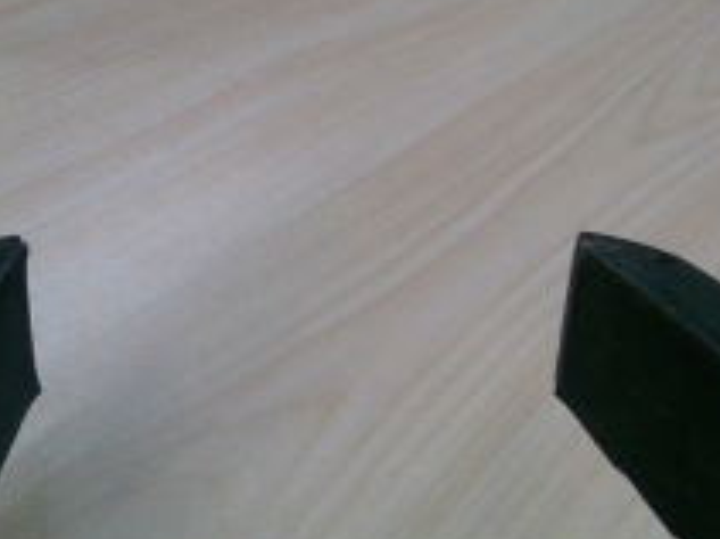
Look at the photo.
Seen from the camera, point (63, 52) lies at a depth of 169 mm.
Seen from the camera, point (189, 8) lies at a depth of 192 mm.
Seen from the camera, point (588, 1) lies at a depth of 269 mm.
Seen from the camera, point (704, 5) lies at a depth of 297 mm.
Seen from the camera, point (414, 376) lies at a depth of 171 mm.
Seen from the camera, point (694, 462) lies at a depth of 82 mm.
